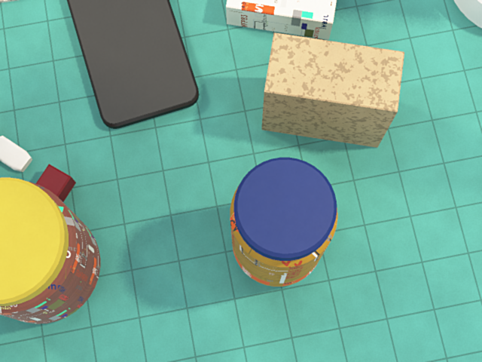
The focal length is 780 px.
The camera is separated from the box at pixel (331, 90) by 488 mm.
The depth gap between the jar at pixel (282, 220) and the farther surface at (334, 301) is 102 mm.
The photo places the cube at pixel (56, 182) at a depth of 533 mm.
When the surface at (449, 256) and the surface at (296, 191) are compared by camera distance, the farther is the surface at (449, 256).
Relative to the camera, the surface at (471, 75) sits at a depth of 572 mm.
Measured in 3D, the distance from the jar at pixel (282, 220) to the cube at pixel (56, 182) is 183 mm.
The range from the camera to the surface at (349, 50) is 495 mm.
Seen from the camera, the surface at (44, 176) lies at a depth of 534 mm.
